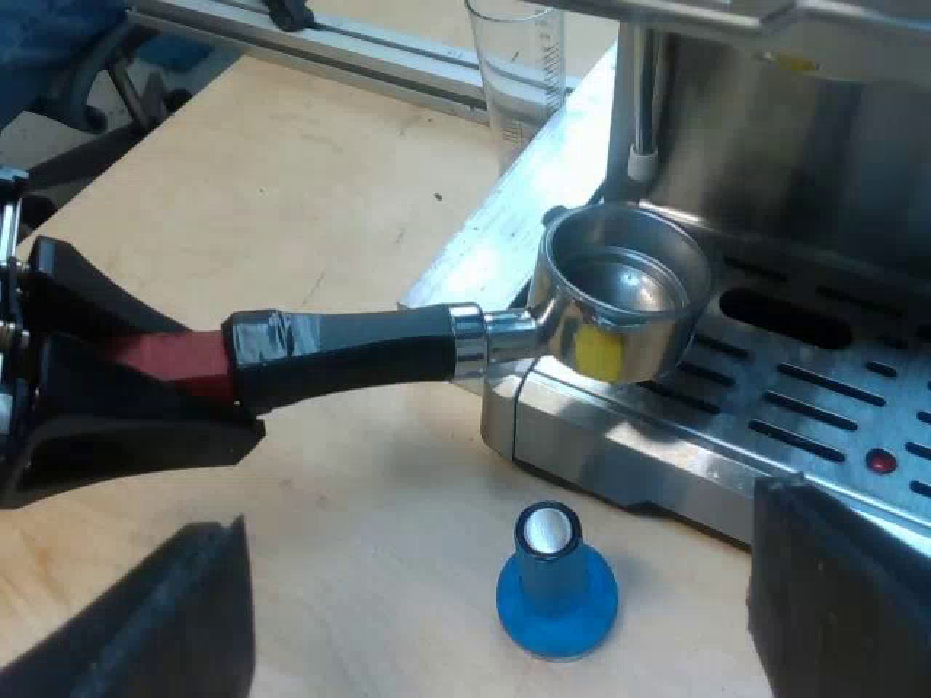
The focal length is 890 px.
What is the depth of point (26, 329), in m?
0.27
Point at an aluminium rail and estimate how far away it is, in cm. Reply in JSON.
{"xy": [349, 58], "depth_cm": 60.7}
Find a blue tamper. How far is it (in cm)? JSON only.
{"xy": [556, 582], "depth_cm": 33.0}
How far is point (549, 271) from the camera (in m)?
0.29
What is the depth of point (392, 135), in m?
0.58
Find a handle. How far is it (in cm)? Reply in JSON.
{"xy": [349, 349], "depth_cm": 28.1}
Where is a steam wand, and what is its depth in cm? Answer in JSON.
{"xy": [640, 102], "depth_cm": 38.2}
